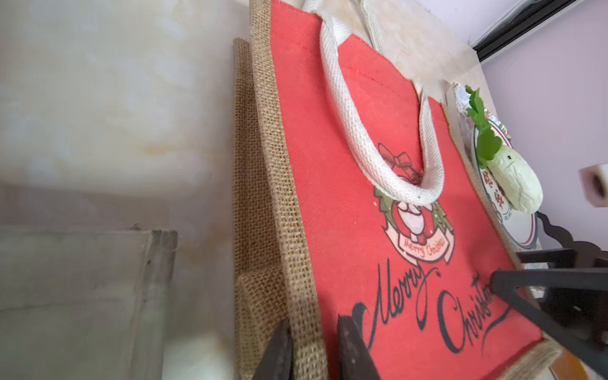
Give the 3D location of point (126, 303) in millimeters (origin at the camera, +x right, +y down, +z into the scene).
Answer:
(-70, 42, 102)

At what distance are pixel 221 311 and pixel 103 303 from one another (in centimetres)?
5.8

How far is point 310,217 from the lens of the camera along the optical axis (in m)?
0.125

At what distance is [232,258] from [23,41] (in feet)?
0.468

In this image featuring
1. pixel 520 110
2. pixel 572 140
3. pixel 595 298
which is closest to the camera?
pixel 595 298

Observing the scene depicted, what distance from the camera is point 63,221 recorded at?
0.117m

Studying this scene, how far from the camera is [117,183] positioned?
13.2cm

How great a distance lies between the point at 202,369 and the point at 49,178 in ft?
0.367

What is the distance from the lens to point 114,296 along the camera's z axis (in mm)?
100

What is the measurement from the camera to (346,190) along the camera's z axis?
0.489 feet

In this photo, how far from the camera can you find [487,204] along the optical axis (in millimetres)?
260

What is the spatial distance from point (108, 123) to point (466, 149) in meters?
0.400

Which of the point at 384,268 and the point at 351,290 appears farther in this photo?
the point at 384,268

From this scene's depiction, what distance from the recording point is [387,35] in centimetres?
35.1

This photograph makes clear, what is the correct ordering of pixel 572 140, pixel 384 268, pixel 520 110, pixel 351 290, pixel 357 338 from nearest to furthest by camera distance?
pixel 357 338, pixel 351 290, pixel 384 268, pixel 572 140, pixel 520 110

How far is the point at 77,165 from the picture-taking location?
125mm

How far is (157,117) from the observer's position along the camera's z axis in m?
0.151

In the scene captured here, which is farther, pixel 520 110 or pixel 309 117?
pixel 520 110

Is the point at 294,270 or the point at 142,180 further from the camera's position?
the point at 142,180

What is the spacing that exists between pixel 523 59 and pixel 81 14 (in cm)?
79.8

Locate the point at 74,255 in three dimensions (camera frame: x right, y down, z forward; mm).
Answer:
(-84, 22, 95)

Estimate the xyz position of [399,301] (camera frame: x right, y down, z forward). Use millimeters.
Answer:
(54, 59, 139)

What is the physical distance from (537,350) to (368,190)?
194 mm
